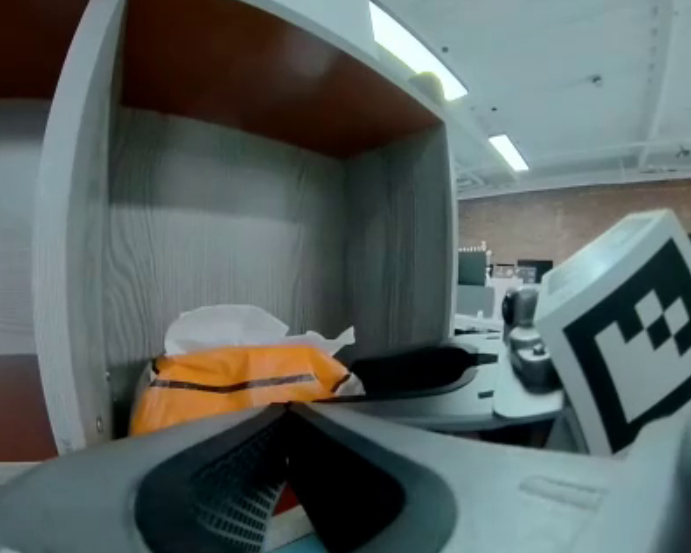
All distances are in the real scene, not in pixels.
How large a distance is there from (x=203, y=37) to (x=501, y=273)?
94.51 inches

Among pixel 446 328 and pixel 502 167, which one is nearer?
pixel 446 328

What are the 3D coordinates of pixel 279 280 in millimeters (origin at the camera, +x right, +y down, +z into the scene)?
(-65, 4, 255)

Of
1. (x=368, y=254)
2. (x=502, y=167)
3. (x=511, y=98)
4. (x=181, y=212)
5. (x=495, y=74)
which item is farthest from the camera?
(x=502, y=167)

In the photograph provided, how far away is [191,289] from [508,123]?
12.222 feet

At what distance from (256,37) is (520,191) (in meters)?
4.804

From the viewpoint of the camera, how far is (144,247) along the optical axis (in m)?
0.167

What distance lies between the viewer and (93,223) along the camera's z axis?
0.094m

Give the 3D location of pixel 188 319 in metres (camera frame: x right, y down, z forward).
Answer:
(-0.088, 0.025, 0.131)

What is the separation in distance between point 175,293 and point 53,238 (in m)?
0.148

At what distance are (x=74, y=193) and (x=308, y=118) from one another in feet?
0.644

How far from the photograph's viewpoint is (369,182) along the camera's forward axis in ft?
0.929

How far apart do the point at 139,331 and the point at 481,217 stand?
487.6 centimetres

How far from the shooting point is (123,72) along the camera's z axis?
0.352ft

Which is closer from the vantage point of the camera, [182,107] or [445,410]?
[445,410]

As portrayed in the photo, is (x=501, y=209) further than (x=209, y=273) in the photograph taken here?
Yes

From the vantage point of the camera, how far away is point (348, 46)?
0.135 meters

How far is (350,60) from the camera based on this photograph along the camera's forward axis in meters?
0.140

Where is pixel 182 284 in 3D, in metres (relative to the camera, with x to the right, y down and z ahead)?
(-0.132, 0.007, 0.190)

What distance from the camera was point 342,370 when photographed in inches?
6.91

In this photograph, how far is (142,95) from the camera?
136mm

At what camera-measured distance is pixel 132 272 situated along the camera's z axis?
0.161 m

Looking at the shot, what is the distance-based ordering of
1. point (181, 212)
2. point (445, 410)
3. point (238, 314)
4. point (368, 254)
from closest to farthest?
1. point (445, 410)
2. point (238, 314)
3. point (181, 212)
4. point (368, 254)
